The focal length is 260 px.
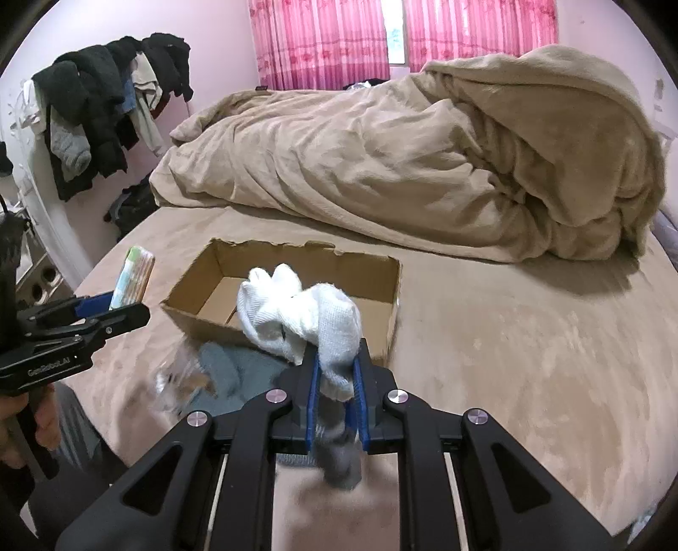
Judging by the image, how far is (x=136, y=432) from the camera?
203 mm

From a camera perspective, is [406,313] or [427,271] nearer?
[406,313]

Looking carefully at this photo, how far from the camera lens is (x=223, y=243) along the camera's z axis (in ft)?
1.085

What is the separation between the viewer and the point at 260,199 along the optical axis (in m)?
0.468

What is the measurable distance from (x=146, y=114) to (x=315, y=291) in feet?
5.620

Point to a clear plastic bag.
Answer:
[178,382]

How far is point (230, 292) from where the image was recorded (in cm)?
34.3

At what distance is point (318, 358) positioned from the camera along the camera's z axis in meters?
0.100

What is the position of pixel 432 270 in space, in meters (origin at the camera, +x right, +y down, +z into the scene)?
(0.139, -0.011, 0.359)

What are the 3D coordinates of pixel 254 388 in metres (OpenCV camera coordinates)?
(-0.071, 0.097, 0.206)

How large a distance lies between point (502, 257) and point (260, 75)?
3051 mm

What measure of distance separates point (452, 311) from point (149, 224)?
0.716 meters

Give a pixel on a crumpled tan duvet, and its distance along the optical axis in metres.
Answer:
(424, 170), 0.324 metres

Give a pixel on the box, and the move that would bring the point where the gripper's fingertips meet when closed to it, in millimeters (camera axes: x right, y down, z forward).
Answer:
(382, 288), offset (53, -24, 172)

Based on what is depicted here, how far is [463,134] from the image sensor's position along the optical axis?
30.4 cm

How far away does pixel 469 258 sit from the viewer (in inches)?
14.69

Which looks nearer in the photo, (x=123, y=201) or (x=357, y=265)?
(x=357, y=265)

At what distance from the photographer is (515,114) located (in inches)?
9.15

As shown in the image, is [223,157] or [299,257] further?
[223,157]

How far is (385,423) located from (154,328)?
0.368 m
